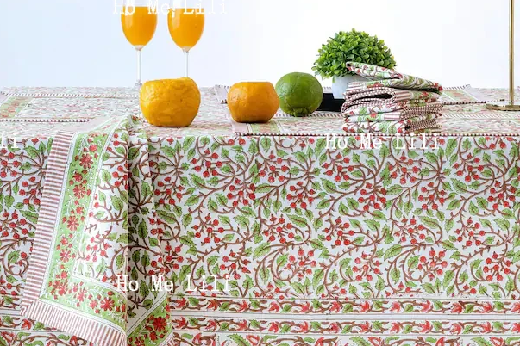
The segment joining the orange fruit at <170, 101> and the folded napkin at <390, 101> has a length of 0.30 meters.
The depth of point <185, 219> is 1.89 meters.
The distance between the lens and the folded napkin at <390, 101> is 1.91 meters.
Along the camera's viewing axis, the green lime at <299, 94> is 2.05 meters out.
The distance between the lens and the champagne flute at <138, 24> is 2.35 meters.
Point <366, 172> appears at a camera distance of 1.88 meters.
